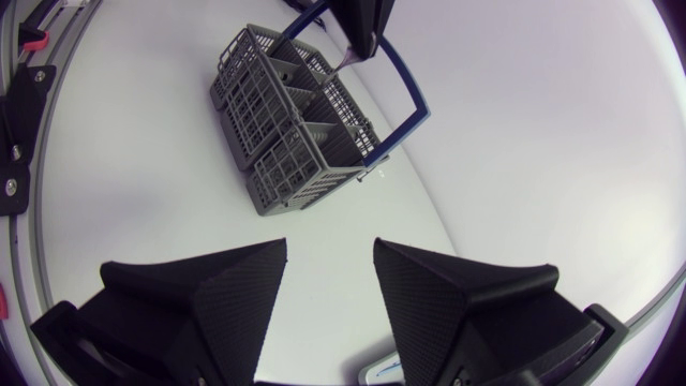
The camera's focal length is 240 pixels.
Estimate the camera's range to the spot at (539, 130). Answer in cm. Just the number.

53.5

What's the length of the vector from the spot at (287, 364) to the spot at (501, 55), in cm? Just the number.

92.2

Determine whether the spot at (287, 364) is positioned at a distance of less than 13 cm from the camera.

No

